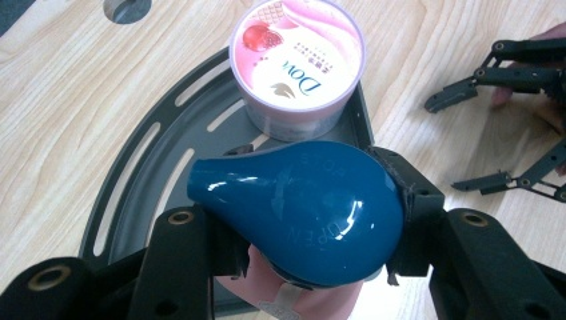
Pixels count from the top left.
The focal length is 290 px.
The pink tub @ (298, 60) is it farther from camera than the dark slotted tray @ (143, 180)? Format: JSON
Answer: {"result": false}
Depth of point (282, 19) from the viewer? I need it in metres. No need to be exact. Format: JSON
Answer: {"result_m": 0.21}
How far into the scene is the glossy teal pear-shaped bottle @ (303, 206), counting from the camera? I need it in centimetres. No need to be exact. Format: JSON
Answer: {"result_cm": 7}
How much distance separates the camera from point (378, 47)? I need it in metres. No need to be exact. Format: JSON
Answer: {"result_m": 0.29}
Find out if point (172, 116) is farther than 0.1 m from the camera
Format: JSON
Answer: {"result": true}
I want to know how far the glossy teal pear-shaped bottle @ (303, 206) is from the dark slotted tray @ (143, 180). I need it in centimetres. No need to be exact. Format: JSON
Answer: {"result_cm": 22}
